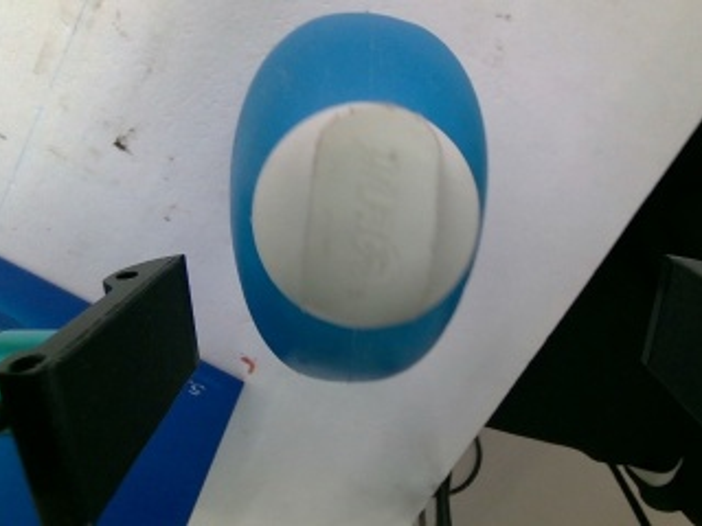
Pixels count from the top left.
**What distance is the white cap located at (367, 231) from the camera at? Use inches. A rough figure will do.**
3 inches

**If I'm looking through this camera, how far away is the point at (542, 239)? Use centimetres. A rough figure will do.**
27 centimetres

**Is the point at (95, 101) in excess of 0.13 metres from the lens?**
Yes

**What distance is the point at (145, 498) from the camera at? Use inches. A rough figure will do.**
7 inches

